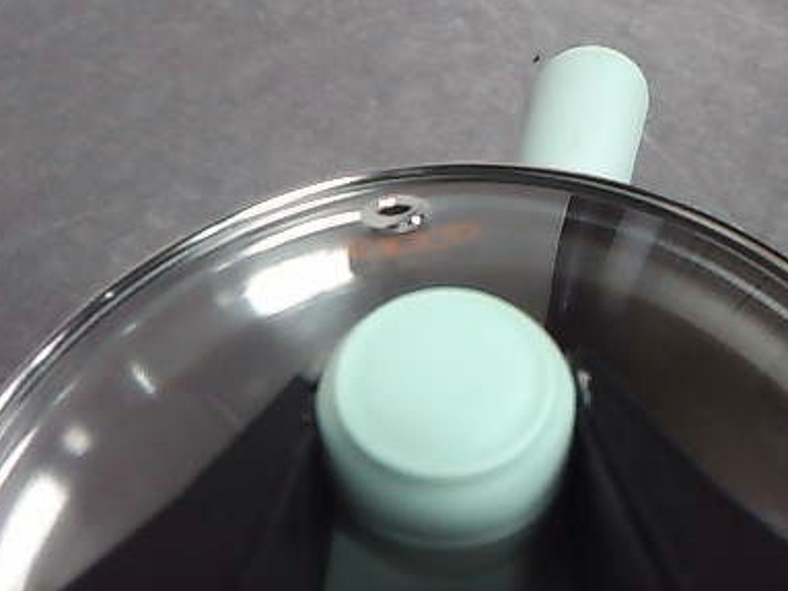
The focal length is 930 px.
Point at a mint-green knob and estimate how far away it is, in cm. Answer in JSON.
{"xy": [447, 390], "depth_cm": 10.7}
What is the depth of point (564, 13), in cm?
48.4
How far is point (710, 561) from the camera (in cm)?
7.5
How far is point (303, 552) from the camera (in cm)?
9.5
